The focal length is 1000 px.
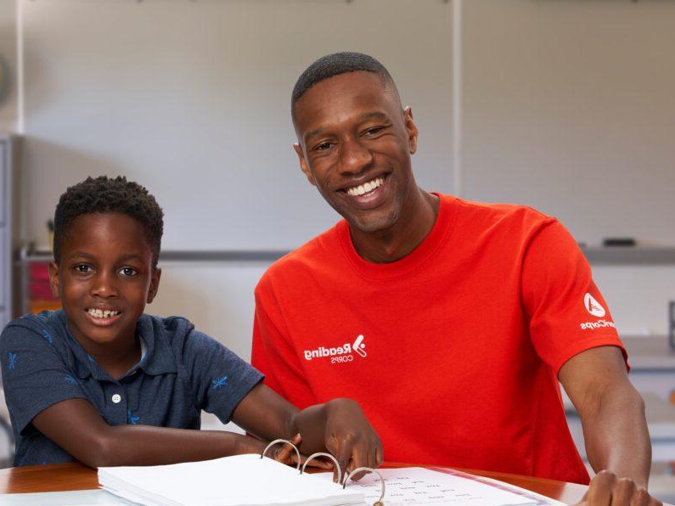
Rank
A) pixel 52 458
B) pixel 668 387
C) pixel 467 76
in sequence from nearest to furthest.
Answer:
pixel 52 458 < pixel 668 387 < pixel 467 76

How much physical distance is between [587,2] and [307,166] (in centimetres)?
382

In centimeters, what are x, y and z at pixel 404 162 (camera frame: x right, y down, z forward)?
(12, -16, 176)

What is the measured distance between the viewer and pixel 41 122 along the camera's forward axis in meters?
5.11

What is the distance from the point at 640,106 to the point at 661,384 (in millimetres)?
1610

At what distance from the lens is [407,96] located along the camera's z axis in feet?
17.0

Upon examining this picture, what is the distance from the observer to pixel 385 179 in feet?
5.75

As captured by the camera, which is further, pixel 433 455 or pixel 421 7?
pixel 421 7

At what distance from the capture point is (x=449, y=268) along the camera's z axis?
1.75m

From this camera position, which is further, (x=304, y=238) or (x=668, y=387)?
(x=304, y=238)

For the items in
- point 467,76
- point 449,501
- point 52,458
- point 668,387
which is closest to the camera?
point 449,501

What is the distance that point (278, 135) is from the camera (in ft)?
17.0

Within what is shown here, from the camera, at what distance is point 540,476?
1736mm

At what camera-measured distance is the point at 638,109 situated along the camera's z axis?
526cm

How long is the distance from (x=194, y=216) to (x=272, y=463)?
13.0 ft

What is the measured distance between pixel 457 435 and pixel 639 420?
0.38 m

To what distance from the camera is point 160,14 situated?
512 centimetres

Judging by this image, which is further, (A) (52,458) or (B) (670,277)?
(B) (670,277)

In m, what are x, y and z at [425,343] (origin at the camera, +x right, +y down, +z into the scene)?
(0.15, 0.16, 1.72)

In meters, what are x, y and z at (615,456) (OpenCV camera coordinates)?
(0.37, 0.27, 1.34)

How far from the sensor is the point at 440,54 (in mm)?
5180

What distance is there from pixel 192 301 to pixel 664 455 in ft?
8.98

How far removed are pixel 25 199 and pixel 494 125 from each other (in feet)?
8.10
